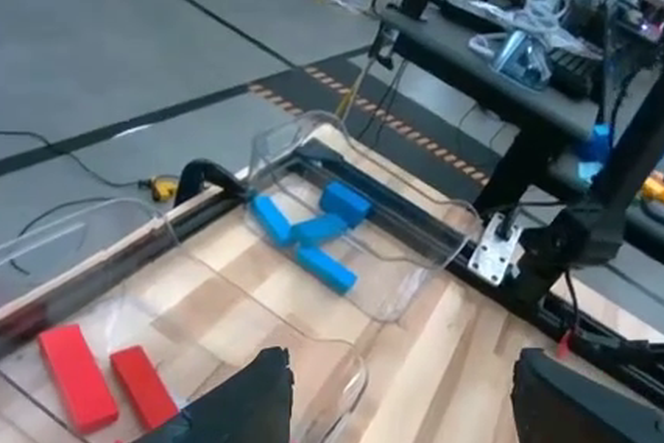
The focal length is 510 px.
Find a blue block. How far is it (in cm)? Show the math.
Pixel: (320, 264)
Opposite edges: (298, 248), (351, 287)
Size in pixels = √((351 − 298)² + (287 − 248)²) = 66 px
Physical size ≈ 7.7 cm
Depth = focal length × physical size ÷ size in pixels = 510 × 7.7 ÷ 66 = 59.5 cm
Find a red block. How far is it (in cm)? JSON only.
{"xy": [155, 404], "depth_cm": 39.3}
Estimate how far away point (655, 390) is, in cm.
66.6
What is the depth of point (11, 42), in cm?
217.3
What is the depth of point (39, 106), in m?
1.947
